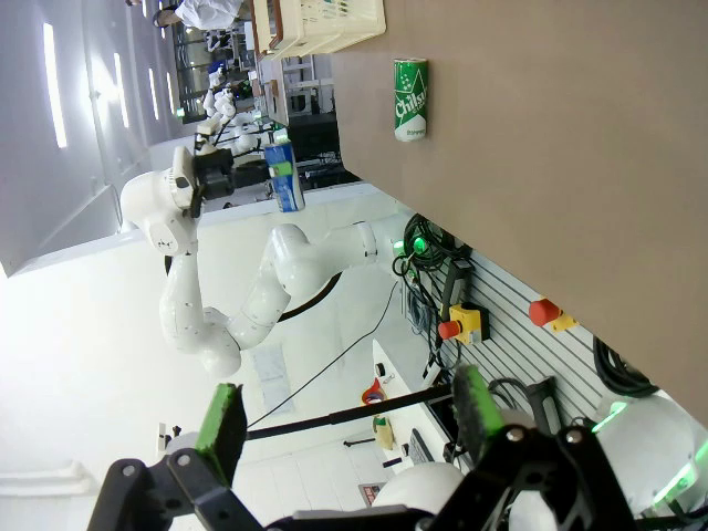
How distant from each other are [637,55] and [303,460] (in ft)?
9.434

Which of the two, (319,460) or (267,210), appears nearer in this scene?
(267,210)

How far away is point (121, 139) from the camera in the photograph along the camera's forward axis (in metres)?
3.919

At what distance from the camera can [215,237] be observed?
6.052 ft

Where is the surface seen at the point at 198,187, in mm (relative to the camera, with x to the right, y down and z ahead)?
(-281, -157, 679)

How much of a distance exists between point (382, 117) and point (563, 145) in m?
0.490

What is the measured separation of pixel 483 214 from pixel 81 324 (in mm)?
2094

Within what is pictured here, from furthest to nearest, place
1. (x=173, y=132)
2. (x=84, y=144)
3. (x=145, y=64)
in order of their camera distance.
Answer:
1. (x=173, y=132)
2. (x=145, y=64)
3. (x=84, y=144)

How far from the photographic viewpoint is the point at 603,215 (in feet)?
1.090

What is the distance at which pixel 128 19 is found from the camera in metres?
4.149

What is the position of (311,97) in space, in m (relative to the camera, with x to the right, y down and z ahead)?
(-0.383, -1.628, 3.439)

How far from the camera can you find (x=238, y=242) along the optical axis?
6.194ft

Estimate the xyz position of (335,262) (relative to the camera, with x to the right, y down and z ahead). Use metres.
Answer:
(-0.042, -0.027, 0.980)

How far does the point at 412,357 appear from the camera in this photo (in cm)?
122.1

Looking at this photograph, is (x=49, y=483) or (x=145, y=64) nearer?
(x=49, y=483)

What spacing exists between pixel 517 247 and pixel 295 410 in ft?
7.181

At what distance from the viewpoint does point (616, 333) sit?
341 mm

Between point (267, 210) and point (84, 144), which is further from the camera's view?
point (84, 144)

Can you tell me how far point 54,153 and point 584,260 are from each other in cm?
331.0

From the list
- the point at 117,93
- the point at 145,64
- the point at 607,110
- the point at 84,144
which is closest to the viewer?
the point at 607,110

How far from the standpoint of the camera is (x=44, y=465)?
200.5 centimetres

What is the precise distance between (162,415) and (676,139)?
2.562m

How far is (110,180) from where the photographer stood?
11.424 feet
